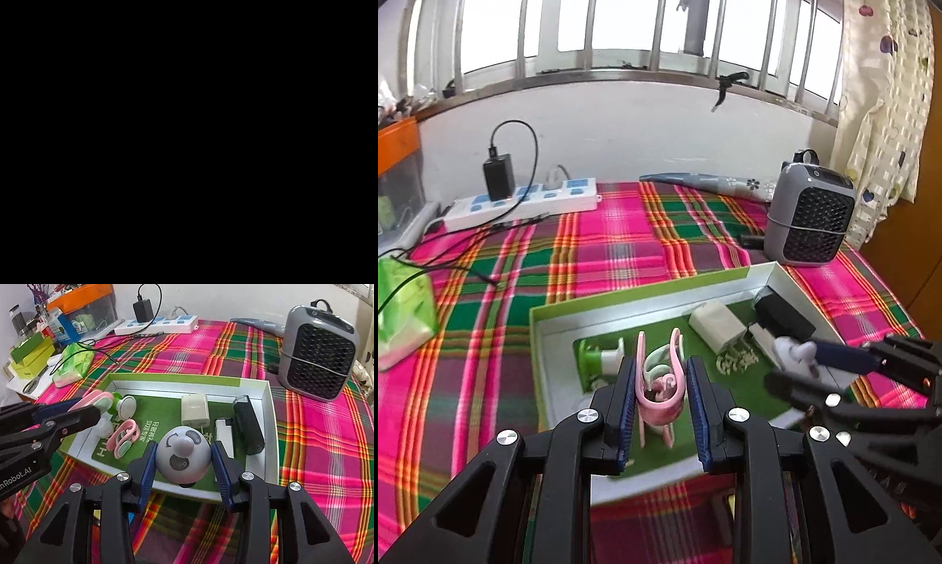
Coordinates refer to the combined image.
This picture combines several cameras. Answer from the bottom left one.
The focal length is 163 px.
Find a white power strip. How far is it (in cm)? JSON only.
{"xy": [157, 323], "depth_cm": 39.8}
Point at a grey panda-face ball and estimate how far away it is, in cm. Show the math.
Location: (183, 457)
Edge pixels: (159, 441), (207, 471)
Size in the image = √((207 - 159)² + (471 - 441)²) = 57 px
Physical size ≈ 3.9 cm
Depth = focal length × physical size / size in the image = 163 × 3.9 / 57 = 11.2 cm
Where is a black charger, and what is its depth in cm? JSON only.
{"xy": [248, 427], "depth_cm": 15.7}
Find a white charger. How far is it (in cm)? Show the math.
Location: (195, 409)
Edge pixels: (181, 410), (208, 410)
Size in the image = 208 - 181 = 27 px
Physical size ≈ 3.2 cm
Depth = focal length × physical size / size in the image = 163 × 3.2 / 27 = 19.3 cm
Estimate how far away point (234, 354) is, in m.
0.295
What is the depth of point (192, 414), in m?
0.185
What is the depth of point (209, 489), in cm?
14.5
